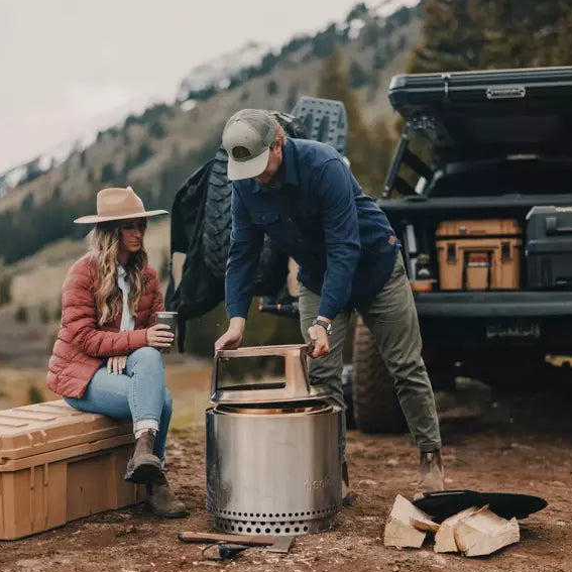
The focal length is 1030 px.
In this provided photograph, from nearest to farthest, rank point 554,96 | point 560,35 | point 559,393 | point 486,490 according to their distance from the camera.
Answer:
point 486,490 → point 554,96 → point 559,393 → point 560,35

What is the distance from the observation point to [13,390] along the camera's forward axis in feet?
131

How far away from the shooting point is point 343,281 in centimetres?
438

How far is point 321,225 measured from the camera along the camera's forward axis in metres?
4.53

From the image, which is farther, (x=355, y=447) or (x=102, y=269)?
(x=355, y=447)

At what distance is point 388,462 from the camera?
6.17m

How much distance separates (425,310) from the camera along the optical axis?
607 centimetres

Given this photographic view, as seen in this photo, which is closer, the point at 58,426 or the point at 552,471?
the point at 58,426

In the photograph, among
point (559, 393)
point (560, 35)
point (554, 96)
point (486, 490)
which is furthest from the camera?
point (560, 35)

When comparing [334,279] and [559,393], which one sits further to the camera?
[559,393]

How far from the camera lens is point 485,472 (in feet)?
19.4

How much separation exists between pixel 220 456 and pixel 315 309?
3.16ft

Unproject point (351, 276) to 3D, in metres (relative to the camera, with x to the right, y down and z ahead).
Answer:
(0.28, -0.04, 4.41)

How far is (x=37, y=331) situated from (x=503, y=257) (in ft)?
203

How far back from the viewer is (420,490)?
187 inches

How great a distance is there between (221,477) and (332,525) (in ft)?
1.73

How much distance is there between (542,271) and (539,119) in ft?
4.87

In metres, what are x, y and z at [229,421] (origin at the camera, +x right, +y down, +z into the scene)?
(-0.23, 0.54, 4.16)

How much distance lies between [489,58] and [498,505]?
2341cm

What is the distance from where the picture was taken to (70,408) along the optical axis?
477 centimetres

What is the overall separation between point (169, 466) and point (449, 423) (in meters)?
2.83

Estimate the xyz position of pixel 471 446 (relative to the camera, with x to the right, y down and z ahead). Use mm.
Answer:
(1237, 1069, 6878)

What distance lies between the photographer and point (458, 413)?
8.52 metres
